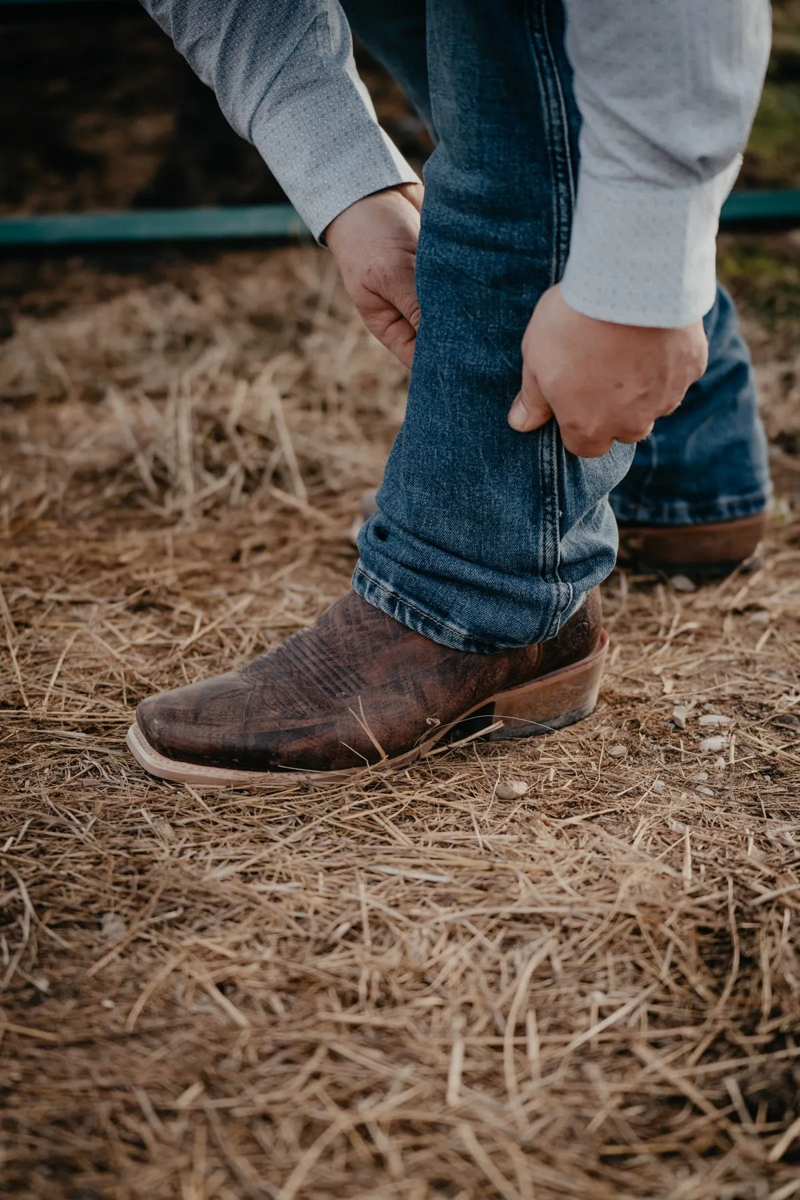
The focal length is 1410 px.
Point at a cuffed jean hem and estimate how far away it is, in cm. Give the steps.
Location: (427, 618)
Opposite edges: (353, 589), (561, 623)
Apparent size = √((561 - 353)² + (623 - 589)²) = 211 px
Physical size ≈ 12.8 cm
Distance from the camera = focal length · physical size / apparent size = 1410 · 12.8 / 211 = 85.5 cm
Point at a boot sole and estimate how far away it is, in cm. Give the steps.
Location: (504, 706)
Opposite edges: (151, 774), (597, 691)
Apparent size = √((597 - 151)² + (774 - 691)²) = 454 px
Physical size ≈ 29.0 cm
Distance from the camera = focal length · physical size / apparent size = 1410 · 29.0 / 454 = 90.1 cm
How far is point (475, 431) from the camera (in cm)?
80.0
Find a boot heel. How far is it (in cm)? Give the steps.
Location: (551, 699)
Opposite edges: (486, 739), (605, 664)
Apparent size = √((605 - 486)² + (739 - 664)²) = 141 px
Physical size ≈ 9.1 cm
Distance from the camera = focal length · physical size / apparent size = 1410 · 9.1 / 141 = 91.0 cm
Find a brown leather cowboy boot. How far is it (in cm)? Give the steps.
Location: (366, 701)
Opposite edges: (129, 737), (603, 658)
Apparent size = √((603 - 129)² + (737 - 658)²) = 481 px
Physical size ≈ 29.4 cm
Distance from the camera = focal length · physical size / apparent size = 1410 · 29.4 / 481 = 86.2 cm
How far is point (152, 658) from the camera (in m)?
1.006
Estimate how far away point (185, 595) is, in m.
1.096
